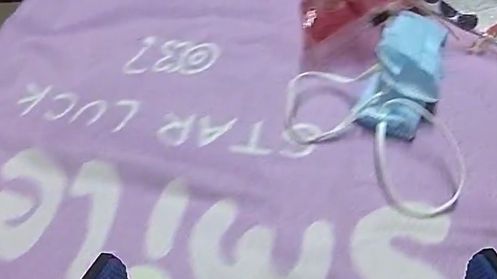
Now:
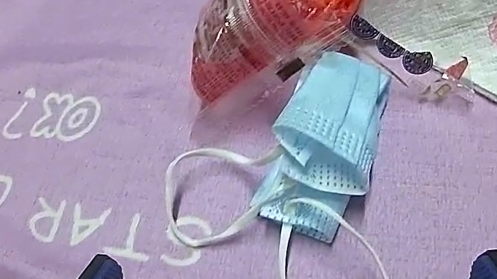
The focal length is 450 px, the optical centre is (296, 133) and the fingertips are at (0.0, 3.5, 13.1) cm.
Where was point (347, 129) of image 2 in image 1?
[424, 56]
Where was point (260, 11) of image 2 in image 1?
out of view
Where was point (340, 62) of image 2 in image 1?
[414, 17]
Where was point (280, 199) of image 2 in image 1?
[378, 102]
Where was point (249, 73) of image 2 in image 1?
[351, 19]
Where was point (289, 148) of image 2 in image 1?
[387, 63]
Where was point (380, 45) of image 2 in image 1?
[440, 8]
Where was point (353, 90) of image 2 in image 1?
[426, 34]
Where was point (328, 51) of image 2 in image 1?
[404, 9]
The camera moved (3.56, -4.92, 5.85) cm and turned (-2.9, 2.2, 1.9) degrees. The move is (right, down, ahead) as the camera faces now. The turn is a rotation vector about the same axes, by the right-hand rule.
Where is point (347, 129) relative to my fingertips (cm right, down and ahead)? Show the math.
Match in image 1: (424, 56)
Lens distortion: small
Without the rotation = (424, 56) rotated by (2.9, -2.2, -1.9) degrees = (404, 29)
Shift in y = 29 - 129 = -100 px
Pixels from centre = 29 - 133 = -104 px
Depth = (focal length × move down - pixels from centre × move ahead) / shift = (450 × (-4.92) - (-104) × 5.85) / (-100) = (-2214 - (-608.4)) / (-100) = -1605.6 / (-100) = 16.1 cm
Right of the camera = (x - centre x) × depth / focal length = (347 - 296) × 16.1 / 450 = 1.8 cm
Down from the camera = (y - centre y) × depth / focal length = (129 - 133) × 16.1 / 450 = -0.1 cm
Offset = (right, down, depth) - fingertips = (1.8, -0.1, 16.1) - (0.0, 3.5, 13.1) = (1.8, -3.6, 3.0) cm
Between the fingers? no
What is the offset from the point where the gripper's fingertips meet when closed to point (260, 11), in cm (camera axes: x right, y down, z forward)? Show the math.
Match in image 1: out of view, so can't triangulate
Estimated depth ≈ 15.8 cm
Right of the camera = (x - centre x) × depth / focal length = (260 - 296) × 15.8 / 450 = -1.3 cm
Down from the camera = (y - centre y) × depth / focal length = (11 - 133) × 15.8 / 450 = -4.3 cm
Offset = (right, down, depth) - fingertips = (-1.3, -4.3, 15.8) - (0.0, 3.5, 13.1) = (-1.3, -7.8, 2.7) cm
Between the fingers? no
